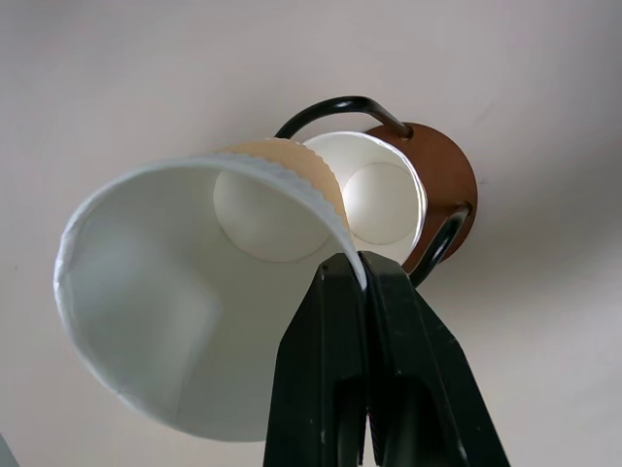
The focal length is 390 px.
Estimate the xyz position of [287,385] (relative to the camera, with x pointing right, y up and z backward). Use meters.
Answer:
(-0.004, -0.024, -0.060)

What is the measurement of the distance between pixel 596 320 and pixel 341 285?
0.238 m

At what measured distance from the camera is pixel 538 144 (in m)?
0.232

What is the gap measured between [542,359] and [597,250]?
0.078m

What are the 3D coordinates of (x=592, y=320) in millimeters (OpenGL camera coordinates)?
(175, -54, -236)

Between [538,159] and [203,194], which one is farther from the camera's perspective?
[538,159]

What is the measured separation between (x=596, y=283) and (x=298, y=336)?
24.2 centimetres

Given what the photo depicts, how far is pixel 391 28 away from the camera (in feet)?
0.831

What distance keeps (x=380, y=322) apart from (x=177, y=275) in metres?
0.080

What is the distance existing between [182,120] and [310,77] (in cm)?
11.8

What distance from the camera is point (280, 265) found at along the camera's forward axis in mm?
171

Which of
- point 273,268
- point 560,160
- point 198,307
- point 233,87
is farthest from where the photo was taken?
point 233,87

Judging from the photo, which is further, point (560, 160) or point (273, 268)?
point (560, 160)

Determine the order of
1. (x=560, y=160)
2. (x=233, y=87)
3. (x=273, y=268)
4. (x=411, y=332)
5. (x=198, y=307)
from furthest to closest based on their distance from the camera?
(x=233, y=87)
(x=560, y=160)
(x=273, y=268)
(x=198, y=307)
(x=411, y=332)

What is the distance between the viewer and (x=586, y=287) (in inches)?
9.22

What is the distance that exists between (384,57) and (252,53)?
102 mm

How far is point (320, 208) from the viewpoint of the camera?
3.15 inches

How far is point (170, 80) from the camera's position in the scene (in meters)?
0.321

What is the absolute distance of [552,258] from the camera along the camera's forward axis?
23.8 cm

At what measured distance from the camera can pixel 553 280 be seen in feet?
0.787

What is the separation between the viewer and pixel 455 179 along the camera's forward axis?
0.803 ft

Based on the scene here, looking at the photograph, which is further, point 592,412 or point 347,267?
point 592,412

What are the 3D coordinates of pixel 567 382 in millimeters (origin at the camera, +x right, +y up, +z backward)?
(166, -97, -246)
